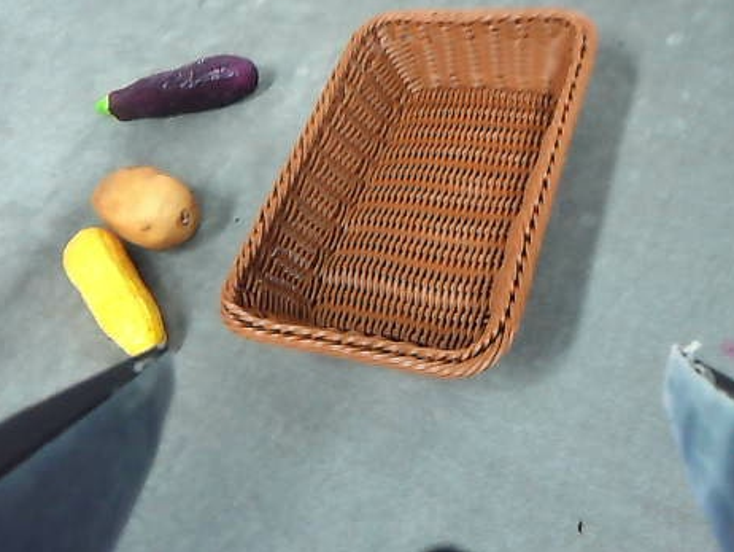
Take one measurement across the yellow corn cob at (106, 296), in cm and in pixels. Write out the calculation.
Actual span ~ 3.9 cm
Edges: (89, 307), (138, 279)
Apparent span = sqrt((138 - 89)**2 + (307 - 279)**2) = 56 px
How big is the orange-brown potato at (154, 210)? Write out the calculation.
Actual span ~ 8.1 cm
Edges: (100, 183), (194, 230)
Apparent span = sqrt((194 - 100)**2 + (230 - 183)**2) = 105 px
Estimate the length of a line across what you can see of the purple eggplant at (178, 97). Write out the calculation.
Actual span ~ 3.9 cm
Edges: (173, 70), (182, 114)
Apparent span = sqrt((182 - 173)**2 + (114 - 70)**2) = 45 px
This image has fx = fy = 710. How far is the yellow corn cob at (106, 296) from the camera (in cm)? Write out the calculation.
Depth = focal length * actual span / apparent span = 710 * 3.9 / 56 = 49.4 cm
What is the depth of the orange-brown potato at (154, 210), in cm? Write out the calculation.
Depth = focal length * actual span / apparent span = 710 * 8.1 / 105 = 54.8 cm
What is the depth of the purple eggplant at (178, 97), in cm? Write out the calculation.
Depth = focal length * actual span / apparent span = 710 * 3.9 / 45 = 61.5 cm
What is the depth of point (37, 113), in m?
0.714
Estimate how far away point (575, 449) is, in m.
0.399
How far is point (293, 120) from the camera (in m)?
0.615
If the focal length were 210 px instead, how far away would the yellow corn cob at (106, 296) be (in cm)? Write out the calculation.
Depth = focal length * actual span / apparent span = 210 * 3.9 / 56 = 14.6 cm
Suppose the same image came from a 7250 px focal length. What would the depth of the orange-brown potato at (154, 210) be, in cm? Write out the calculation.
Depth = focal length * actual span / apparent span = 7250 * 8.1 / 105 = 559.3 cm
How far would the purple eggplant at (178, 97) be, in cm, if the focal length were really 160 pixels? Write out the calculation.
Depth = focal length * actual span / apparent span = 160 * 3.9 / 45 = 13.9 cm
